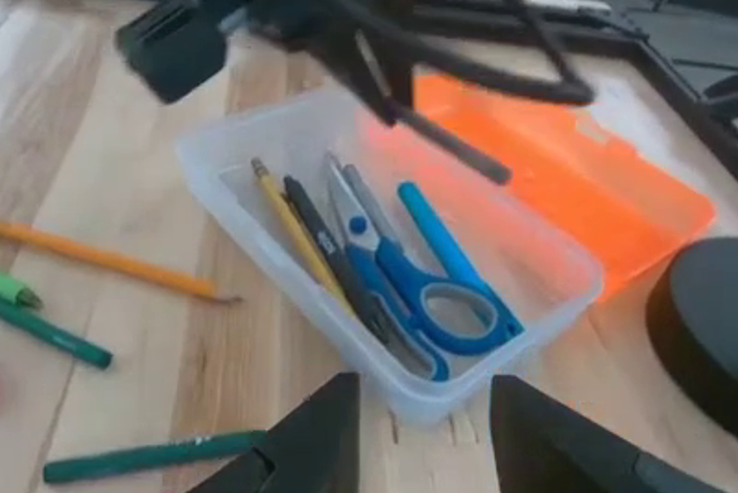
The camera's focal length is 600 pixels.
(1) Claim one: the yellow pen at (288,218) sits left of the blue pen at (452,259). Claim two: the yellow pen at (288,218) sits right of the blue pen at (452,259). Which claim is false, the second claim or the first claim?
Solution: the second claim
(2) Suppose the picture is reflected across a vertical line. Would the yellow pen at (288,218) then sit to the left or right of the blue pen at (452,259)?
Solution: right
